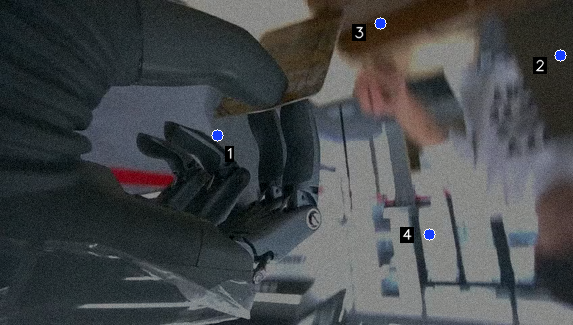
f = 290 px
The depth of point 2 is 25.8cm.
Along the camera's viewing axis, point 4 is 327.2cm out.
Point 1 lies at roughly 121.3cm from the camera.
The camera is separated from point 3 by 24.2cm.
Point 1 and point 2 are 109.4cm apart.
